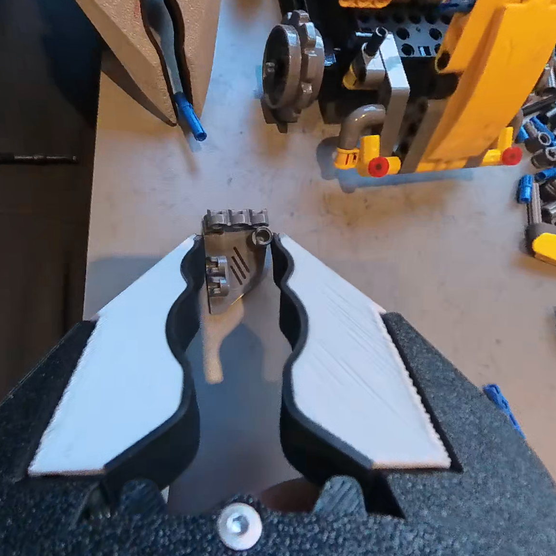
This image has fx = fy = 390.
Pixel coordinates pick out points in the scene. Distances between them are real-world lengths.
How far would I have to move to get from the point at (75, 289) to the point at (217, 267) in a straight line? ~12.4cm
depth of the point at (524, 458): ~6.8cm
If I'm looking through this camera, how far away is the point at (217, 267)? ~14.6cm
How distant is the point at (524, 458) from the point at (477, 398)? ~1.3cm
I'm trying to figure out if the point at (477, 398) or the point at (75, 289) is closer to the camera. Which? the point at (477, 398)
